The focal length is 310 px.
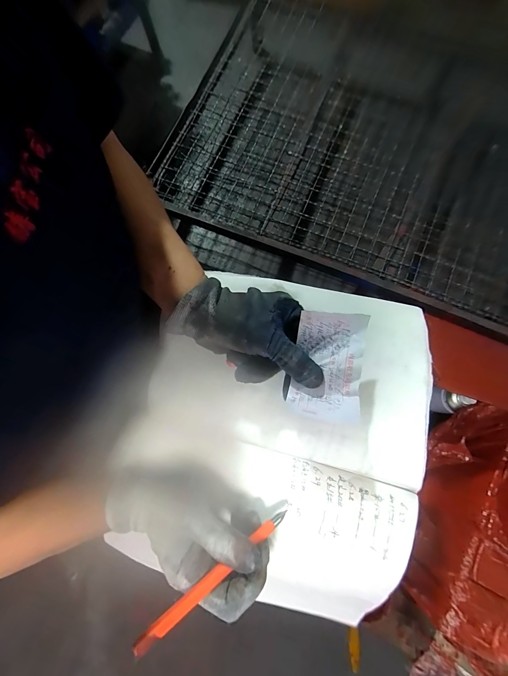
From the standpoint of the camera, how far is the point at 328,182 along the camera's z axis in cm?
75.8

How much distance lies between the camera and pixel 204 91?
2.628ft

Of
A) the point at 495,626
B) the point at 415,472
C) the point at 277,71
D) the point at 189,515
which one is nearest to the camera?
the point at 189,515

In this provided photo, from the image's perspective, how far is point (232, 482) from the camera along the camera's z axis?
31.6 centimetres

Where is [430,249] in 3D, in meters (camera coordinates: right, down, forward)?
(0.407, -0.206, 0.713)

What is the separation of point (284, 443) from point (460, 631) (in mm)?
411

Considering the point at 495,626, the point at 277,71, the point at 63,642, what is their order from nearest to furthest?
the point at 495,626 < the point at 63,642 < the point at 277,71

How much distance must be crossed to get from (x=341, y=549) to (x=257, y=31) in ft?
4.113

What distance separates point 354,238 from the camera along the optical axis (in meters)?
0.821

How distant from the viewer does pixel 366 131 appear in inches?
29.26

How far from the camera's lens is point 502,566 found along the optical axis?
0.448 m

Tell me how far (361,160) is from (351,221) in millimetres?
140

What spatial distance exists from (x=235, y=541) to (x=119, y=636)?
711 millimetres

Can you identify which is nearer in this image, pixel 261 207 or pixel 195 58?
pixel 261 207

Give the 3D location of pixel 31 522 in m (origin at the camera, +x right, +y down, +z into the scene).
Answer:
(-0.194, 0.161, 0.269)

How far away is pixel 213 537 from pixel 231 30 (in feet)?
3.861

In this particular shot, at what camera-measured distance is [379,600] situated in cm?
28.3

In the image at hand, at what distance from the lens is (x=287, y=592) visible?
12.92 inches

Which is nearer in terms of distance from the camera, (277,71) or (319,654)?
(319,654)

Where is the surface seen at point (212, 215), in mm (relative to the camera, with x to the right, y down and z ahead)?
(-99, -290, 727)

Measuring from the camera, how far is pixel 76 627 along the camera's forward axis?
2.173ft

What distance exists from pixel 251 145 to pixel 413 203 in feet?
1.458

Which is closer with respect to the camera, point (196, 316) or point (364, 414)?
point (196, 316)
